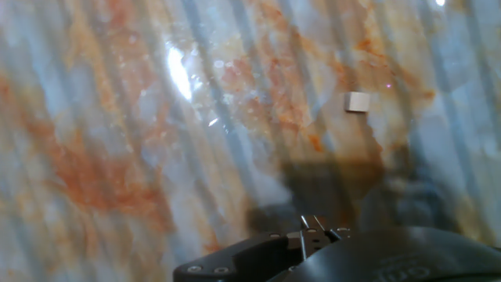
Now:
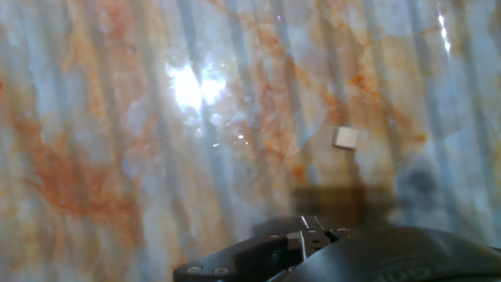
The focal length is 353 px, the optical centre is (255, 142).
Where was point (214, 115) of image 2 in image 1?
[226, 95]
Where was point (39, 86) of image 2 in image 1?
[45, 85]
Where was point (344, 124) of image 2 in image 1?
[355, 90]
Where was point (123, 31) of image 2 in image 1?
[123, 19]
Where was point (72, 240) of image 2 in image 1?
[102, 234]
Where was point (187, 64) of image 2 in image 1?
[192, 46]
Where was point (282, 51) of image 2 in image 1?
[286, 23]
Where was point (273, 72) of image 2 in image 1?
[279, 45]
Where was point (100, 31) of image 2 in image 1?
[100, 22]
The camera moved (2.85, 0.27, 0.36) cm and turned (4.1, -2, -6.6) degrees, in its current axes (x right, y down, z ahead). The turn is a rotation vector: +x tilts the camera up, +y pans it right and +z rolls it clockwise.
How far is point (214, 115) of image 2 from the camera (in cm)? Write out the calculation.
Same point in image 1: (226, 95)
Lens distortion: small
With the camera's turn undone = (226, 95) rotated by (-4.1, 2, 6.6) degrees = (243, 118)
Shift in x = 243 − 214 = 29 px
Pixels from centre = 243 − 255 = -12 px
Depth = (focal length × move right − pixels from centre × move ahead) / shift = (353 × 2.85 − (-12) × 0.36) / 29 = (1006.05 − (-4.32)) / 29 = 1010.37 / 29 = 34.8 cm
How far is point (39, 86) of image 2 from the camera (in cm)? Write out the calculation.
Same point in image 1: (45, 85)
Lens distortion: small
With the camera's turn undone = (45, 85) rotated by (-4.1, 2, 6.6) degrees = (70, 89)
Shift in x = 70 − 39 = 31 px
Pixels from centre = 70 − 255 = -185 px
Depth = (focal length × move right − pixels from centre × move ahead) / shift = (353 × 2.85 − (-185) × 0.36) / 31 = (1006.05 − (-66.6)) / 31 = 1072.65 / 31 = 34.6 cm
